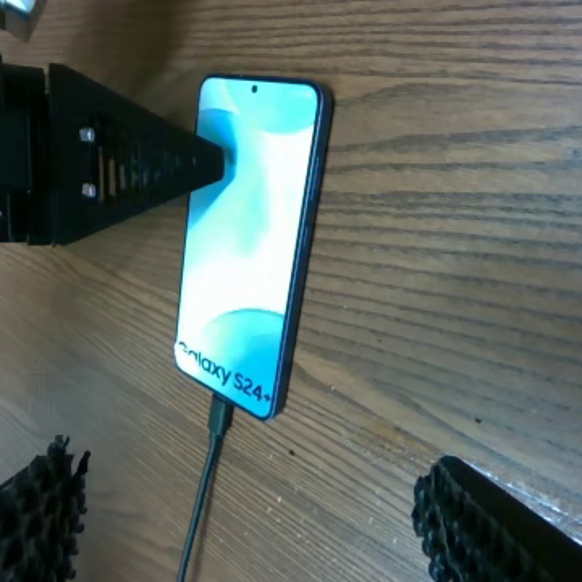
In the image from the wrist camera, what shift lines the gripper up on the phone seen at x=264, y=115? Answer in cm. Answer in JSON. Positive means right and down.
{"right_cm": -0.2, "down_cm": -4.5}
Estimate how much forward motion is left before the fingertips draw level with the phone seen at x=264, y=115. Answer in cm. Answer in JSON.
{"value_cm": 16.8}
